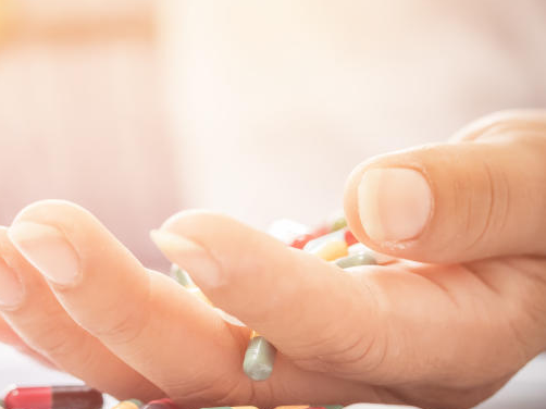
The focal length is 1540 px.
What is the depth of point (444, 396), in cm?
33.1
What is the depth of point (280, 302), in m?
0.282
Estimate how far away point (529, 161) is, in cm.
31.8
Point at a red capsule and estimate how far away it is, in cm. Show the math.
Position in the image: (54, 399)
Edges: (4, 399), (101, 398)
Size in the image = √((101 − 4)² + (399 − 398)²) = 97 px
Real size ≈ 2.2 cm
Distance = focal length × real size ÷ size in the image = 1540 × 2.2 ÷ 97 = 34.9 cm
